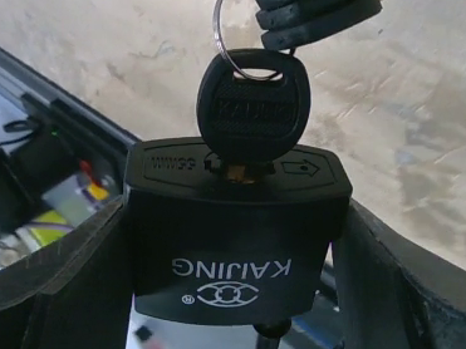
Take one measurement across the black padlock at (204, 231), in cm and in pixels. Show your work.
Real span: about 5.2 cm
Endpoints: (128, 226), (331, 241)
Span in the image = sqrt((331 - 128)^2 + (241 - 226)^2) = 204 px
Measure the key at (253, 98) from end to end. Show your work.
Real span: about 2.8 cm
Endpoints: (253, 49), (253, 163)
Span in the image = 163 - 49 = 114 px
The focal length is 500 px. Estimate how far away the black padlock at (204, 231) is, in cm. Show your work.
Depth = focal length * real span / span in the image = 500 * 5.2 / 204 = 12.7 cm
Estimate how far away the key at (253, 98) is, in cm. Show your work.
Depth = focal length * real span / span in the image = 500 * 2.8 / 114 = 12.3 cm
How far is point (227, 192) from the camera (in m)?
0.119
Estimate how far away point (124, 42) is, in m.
0.365
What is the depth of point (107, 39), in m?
0.383
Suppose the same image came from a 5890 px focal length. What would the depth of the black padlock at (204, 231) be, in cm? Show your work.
Depth = focal length * real span / span in the image = 5890 * 5.2 / 204 = 150.1 cm
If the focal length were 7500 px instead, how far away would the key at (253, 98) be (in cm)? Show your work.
Depth = focal length * real span / span in the image = 7500 * 2.8 / 114 = 184.2 cm
